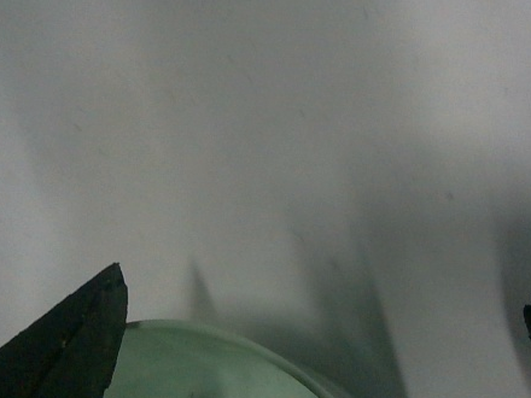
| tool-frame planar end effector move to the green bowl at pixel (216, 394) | Left 2.9 cm / down 5.5 cm. |
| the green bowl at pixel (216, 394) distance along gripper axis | 1.2 cm. |
